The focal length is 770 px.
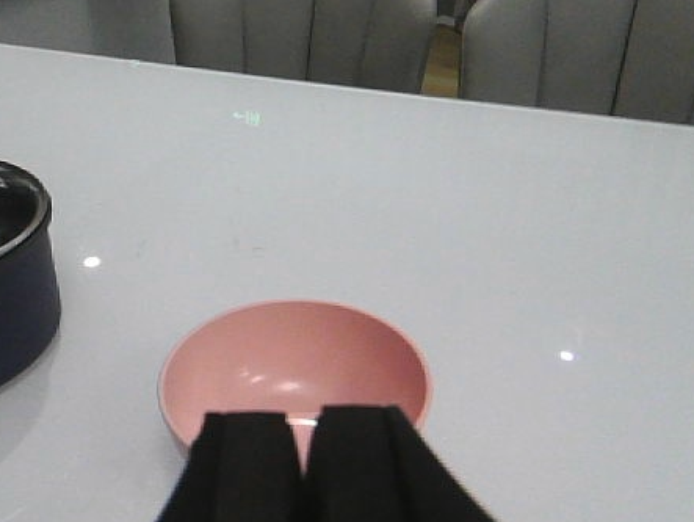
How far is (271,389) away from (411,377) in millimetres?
85

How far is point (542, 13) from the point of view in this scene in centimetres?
123.9

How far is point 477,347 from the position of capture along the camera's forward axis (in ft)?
1.657

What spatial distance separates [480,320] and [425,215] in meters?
0.152

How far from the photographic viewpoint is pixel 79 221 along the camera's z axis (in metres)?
0.627

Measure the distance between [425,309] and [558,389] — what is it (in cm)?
10.6

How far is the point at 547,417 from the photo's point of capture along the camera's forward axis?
451 mm

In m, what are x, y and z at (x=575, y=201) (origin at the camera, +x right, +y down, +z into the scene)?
(0.197, -0.052, 0.689)

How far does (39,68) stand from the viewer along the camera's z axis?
0.964 meters

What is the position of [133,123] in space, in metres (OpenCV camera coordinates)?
(-0.230, -0.149, 0.818)

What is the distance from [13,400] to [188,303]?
13.5cm

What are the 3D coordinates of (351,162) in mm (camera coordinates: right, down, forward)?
(4, -95, 746)

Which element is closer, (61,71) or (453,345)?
(453,345)

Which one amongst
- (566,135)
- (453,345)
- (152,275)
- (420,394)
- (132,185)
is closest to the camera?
(420,394)

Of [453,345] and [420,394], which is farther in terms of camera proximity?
[453,345]

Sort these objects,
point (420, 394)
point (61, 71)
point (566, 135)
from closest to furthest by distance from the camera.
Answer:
point (420, 394), point (566, 135), point (61, 71)

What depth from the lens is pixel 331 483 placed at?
0.307 feet

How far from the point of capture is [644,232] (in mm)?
643

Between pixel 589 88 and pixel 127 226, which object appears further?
pixel 589 88

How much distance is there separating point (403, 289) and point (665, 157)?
360mm

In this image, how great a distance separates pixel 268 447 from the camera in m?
0.099

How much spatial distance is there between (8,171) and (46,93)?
436 millimetres

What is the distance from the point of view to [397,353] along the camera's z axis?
411 millimetres
